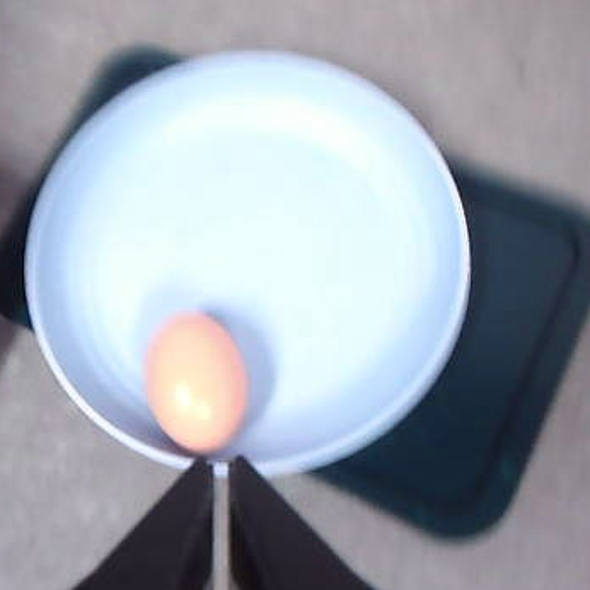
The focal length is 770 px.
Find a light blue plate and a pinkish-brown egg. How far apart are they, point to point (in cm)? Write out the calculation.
Light blue plate: at (258, 190), depth ≈ 38.2 cm
Pinkish-brown egg: at (196, 381), depth ≈ 31.8 cm
Gap across the image ≈ 9.2 cm
Depth gap = 38.2 − 31.8 = 6.4 cm
Distance = √(gap across the image² + depth gap²) = √(9.2² + 6.4²) = 11.2 cm
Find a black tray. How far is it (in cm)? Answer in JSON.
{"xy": [447, 468], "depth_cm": 33.5}
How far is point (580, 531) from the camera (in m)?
0.324
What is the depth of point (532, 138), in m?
0.381
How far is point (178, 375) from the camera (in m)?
0.319
